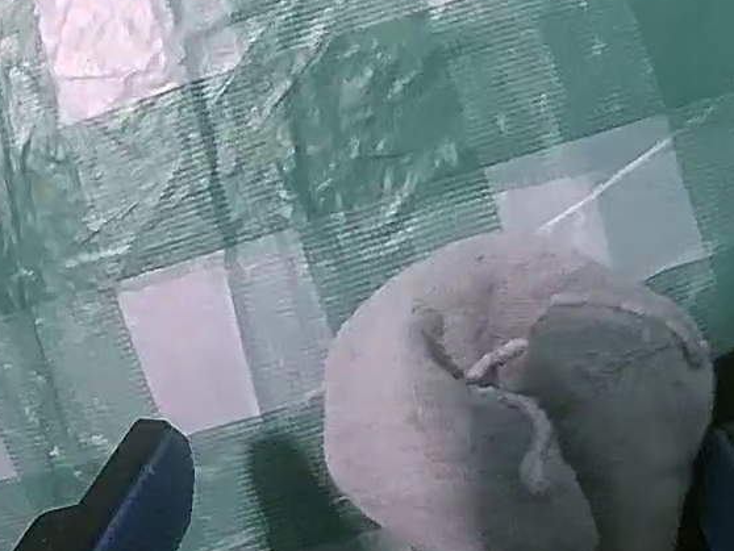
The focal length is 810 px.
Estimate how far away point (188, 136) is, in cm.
13.6
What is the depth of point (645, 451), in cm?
10.1
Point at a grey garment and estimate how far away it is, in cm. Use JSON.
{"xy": [521, 405], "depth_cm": 9.9}
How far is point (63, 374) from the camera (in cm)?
13.5
